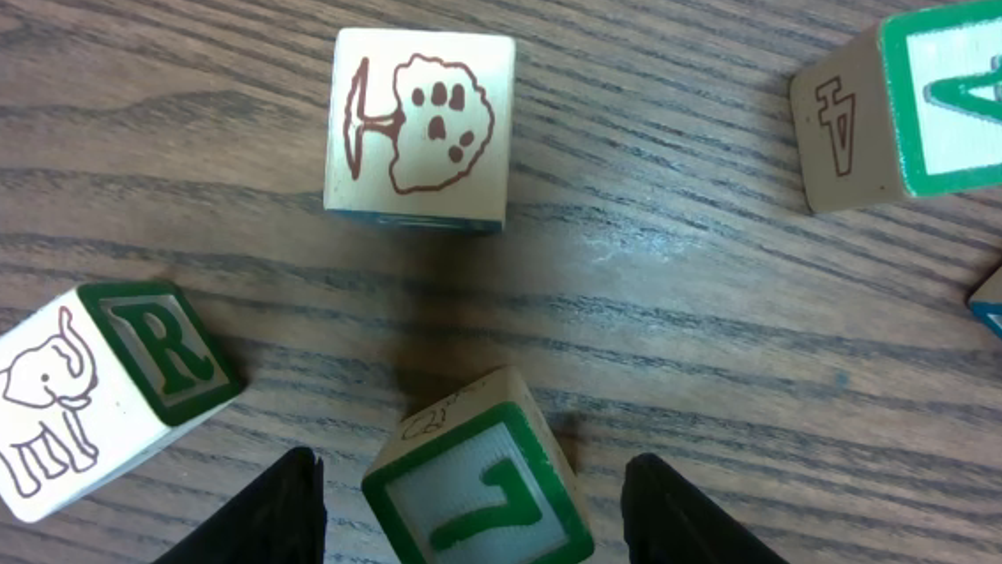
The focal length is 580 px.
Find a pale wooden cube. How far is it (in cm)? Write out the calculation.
Pixel: (419, 115)
Opposite edges: (413, 224), (427, 32)
Span in the image = √((427 − 413)² + (224 − 32)²) = 193 px
Physical span ≈ 3.1 cm
Distance from the camera = focal length × physical span / span in the image = 580 × 3.1 / 193 = 9.3 cm
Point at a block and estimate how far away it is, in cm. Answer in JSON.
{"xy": [101, 379], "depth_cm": 9.5}
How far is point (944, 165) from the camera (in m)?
0.09
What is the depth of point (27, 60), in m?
0.13
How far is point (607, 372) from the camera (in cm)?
12.2
